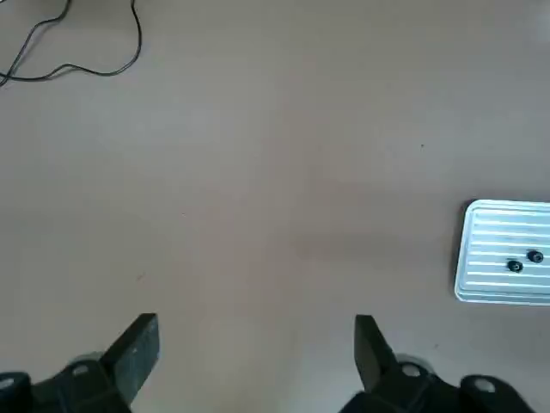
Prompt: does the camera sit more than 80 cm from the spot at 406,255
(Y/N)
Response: N

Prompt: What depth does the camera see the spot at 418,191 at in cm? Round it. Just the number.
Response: 61

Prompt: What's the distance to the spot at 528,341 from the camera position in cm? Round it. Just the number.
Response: 66

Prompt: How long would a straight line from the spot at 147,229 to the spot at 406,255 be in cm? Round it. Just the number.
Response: 49

